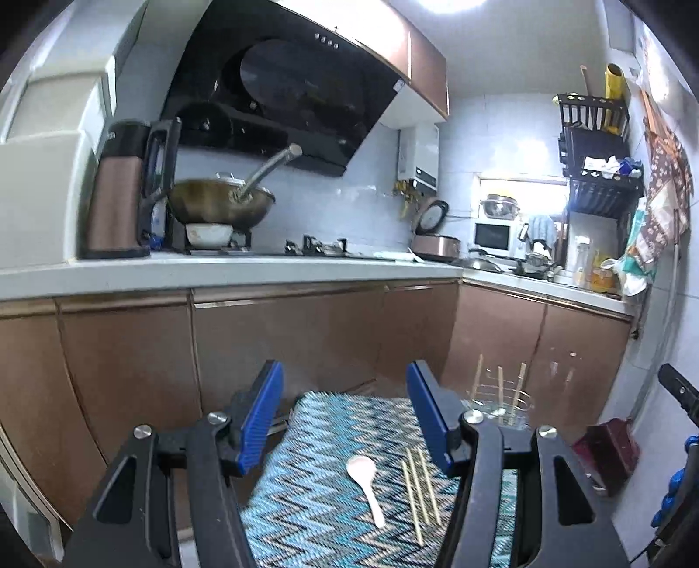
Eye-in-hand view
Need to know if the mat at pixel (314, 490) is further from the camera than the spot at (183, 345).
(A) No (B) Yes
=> (A) No
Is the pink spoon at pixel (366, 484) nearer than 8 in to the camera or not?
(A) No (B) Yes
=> (A) No
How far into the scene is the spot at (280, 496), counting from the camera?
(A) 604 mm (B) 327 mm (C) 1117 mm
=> (B) 327 mm
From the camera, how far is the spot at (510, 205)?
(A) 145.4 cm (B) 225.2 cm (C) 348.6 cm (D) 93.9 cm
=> (A) 145.4 cm
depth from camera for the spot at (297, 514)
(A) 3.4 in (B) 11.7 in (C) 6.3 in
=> (B) 11.7 in
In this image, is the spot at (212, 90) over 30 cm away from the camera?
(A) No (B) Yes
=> (B) Yes
